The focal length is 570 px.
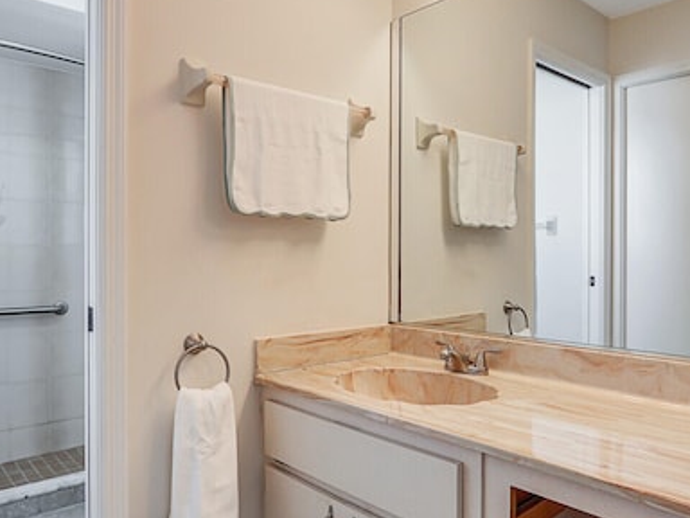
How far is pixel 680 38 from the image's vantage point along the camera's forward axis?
4.22 ft

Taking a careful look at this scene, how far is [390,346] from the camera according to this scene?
1.90 m

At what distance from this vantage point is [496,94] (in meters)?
1.68

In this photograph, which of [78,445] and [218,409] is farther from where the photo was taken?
[78,445]

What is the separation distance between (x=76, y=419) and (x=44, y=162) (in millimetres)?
1294

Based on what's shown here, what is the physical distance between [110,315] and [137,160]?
1.19 ft

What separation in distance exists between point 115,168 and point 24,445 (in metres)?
2.11

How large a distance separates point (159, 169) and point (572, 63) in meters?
1.10

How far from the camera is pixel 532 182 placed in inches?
62.6

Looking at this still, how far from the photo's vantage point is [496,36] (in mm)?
1657

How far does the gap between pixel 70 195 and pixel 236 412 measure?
1883 mm

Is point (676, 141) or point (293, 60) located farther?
point (293, 60)

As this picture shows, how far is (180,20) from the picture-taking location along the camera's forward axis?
1391 mm

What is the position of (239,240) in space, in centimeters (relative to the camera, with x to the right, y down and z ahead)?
(-28, -5, 153)

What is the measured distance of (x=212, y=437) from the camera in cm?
141

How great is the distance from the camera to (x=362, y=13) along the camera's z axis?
1.80 m

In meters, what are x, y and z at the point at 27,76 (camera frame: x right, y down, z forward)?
(-1.53, -0.88, 2.70)

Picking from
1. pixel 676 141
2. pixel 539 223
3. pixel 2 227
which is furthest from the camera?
pixel 2 227

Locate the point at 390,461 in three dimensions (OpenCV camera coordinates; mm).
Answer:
(93, 407, 1203)

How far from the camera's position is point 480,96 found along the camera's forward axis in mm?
1717

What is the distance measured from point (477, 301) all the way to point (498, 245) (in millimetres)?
181

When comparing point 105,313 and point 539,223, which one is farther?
point 539,223

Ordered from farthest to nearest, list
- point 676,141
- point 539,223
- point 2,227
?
point 2,227 → point 539,223 → point 676,141
